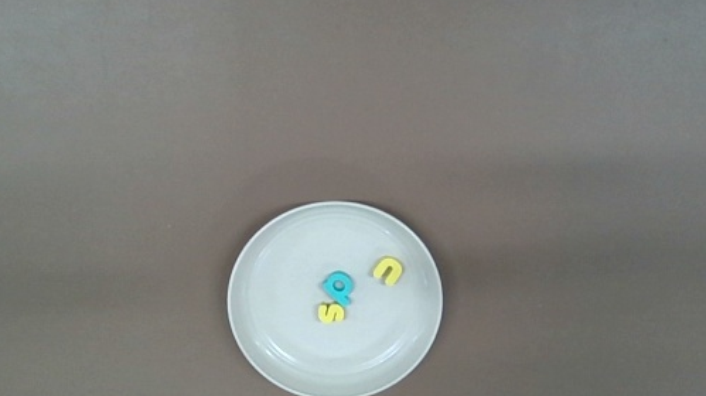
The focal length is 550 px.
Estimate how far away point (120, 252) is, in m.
0.513
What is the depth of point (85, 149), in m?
0.489
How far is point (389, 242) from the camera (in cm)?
51.2
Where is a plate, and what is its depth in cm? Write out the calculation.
Location: (319, 243)
Endpoints: (228, 301), (442, 301)
Apparent size = 442 - 228 = 214 px
Real size ≈ 20.0 cm
Distance from the camera = focal length * real size / apparent size = 550 * 20.0 / 214 = 51.4 cm
